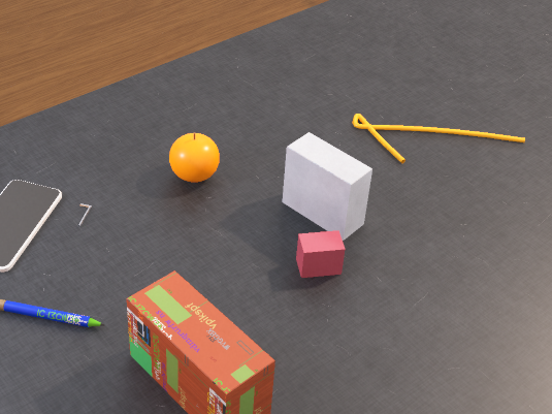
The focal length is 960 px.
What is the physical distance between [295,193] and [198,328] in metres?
0.304

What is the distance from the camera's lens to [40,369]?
1012 millimetres

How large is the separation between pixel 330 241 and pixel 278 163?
20.2cm

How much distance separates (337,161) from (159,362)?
1.095 ft

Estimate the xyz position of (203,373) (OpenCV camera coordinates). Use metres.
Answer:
(-0.068, 0.156, 0.908)

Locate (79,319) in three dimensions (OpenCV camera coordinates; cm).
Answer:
(-21.4, 12.3, 105.1)

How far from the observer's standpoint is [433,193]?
1.258 metres

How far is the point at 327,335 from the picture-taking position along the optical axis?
106.8 centimetres

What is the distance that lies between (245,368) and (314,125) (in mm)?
520

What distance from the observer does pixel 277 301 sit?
1101 millimetres

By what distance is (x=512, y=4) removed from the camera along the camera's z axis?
5.381ft

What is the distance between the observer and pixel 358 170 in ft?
3.737

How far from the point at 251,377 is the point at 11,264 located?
14.23 inches

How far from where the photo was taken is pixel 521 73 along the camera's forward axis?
1481 millimetres

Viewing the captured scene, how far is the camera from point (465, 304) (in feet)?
3.657

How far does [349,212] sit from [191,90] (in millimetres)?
370

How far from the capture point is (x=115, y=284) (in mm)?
1107

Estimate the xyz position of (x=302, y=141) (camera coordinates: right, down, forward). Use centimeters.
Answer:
(3.3, -8.0, 117.4)
